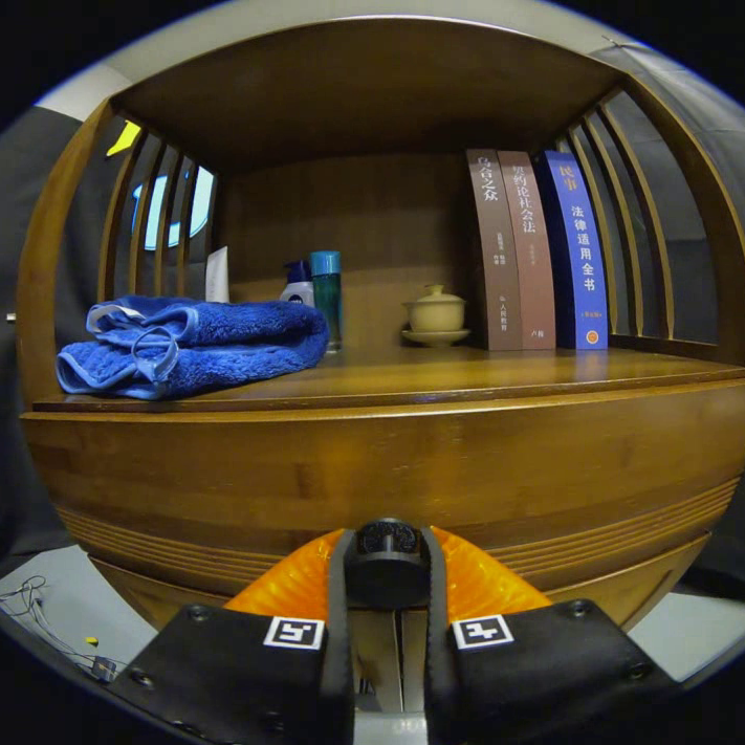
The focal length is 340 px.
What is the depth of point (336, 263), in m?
0.381
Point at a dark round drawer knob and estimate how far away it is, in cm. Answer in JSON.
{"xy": [388, 566], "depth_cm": 10.4}
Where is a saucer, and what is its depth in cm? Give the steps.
Location: (436, 338)
Edges: (404, 337), (463, 337)
Span in the image = 463 - 404 = 59 px
Physical span: about 7.0 cm
Distance = focal length * physical span / span in the image = 340 * 7.0 / 59 = 40.3 cm
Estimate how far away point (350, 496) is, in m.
0.142
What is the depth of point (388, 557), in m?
0.105
